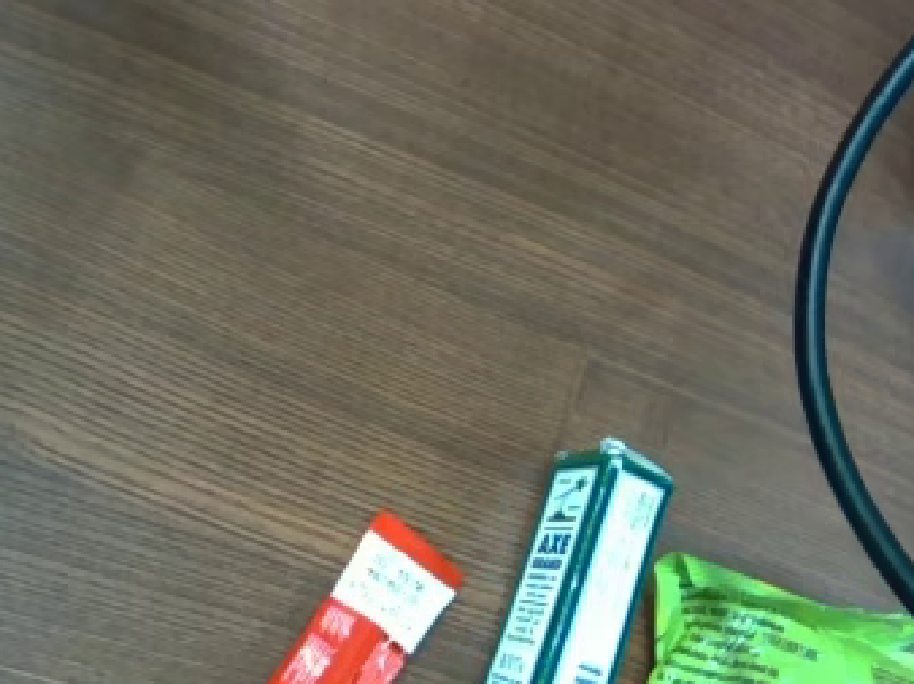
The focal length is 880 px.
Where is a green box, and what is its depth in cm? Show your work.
Pixel: (607, 498)
Endpoints: (518, 587), (628, 624)
Size in the image = √((628 - 518)² + (624 - 587)²) = 116 px
Physical size ≈ 3.4 cm
Depth = focal length · physical size / size in the image = 880 · 3.4 / 116 = 25.8 cm
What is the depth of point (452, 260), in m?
0.29
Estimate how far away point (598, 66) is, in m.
0.32
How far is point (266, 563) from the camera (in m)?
0.27
